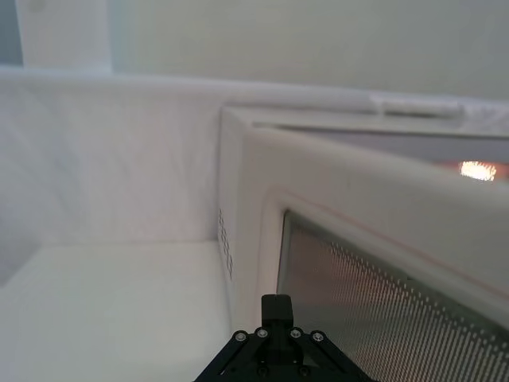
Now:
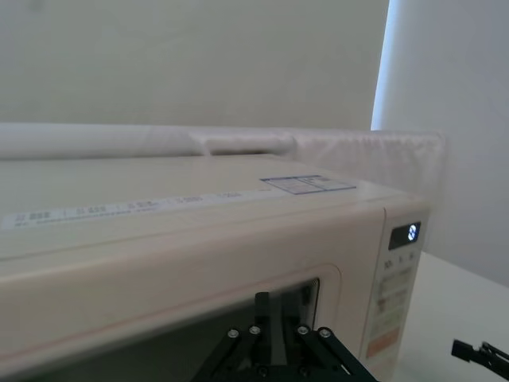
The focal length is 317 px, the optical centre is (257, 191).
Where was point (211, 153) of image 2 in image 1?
[385, 113]
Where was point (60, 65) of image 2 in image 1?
[276, 45]
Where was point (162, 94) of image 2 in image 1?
[343, 66]
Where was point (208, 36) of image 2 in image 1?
[387, 15]
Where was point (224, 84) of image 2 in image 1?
[395, 58]
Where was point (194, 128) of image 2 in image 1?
[372, 92]
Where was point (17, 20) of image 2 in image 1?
[256, 14]
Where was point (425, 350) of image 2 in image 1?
out of view
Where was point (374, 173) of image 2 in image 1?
out of view
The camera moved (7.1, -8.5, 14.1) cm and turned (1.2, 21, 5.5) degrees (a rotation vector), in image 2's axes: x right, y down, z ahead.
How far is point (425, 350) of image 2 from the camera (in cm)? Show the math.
Same point in image 1: out of view, so can't triangulate
Depth ~ 51.9 cm
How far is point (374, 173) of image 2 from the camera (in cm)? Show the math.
Same point in image 1: out of view, so can't triangulate
Depth ~ 77.2 cm
